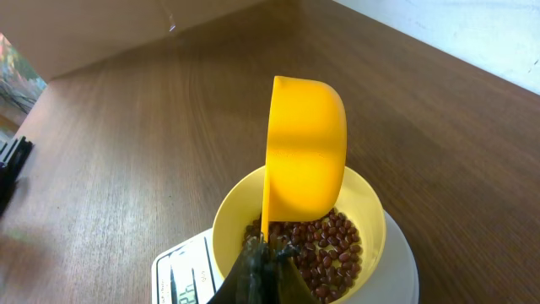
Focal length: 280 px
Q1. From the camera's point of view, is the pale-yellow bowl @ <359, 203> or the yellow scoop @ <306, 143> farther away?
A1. the pale-yellow bowl

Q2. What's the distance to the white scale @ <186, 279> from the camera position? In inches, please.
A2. 9.7 inches

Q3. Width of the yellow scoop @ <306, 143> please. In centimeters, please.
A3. 2.8 centimeters

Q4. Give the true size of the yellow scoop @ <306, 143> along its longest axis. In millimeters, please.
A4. 54 millimeters

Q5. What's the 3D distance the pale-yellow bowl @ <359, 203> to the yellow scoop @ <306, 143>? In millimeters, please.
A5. 133 millimeters

